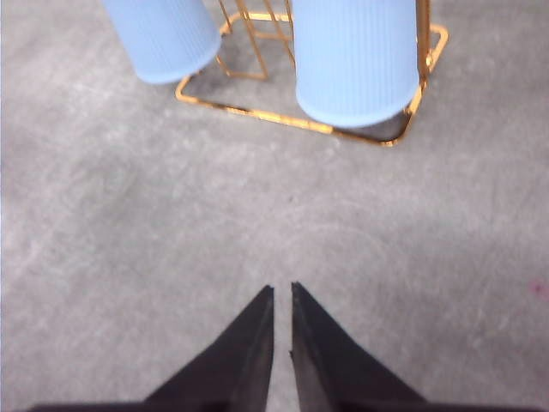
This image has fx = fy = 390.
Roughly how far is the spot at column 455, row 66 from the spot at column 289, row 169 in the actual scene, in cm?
Approximately 15.4 centimeters.
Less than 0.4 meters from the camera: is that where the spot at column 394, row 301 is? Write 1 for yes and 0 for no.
1
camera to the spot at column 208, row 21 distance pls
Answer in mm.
Approximately 321 millimeters.
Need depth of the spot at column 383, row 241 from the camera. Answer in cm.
Approximately 24.8 centimeters.
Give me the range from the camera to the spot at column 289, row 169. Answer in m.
Approximately 0.300 meters.
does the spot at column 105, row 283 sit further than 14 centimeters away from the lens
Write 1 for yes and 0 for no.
1
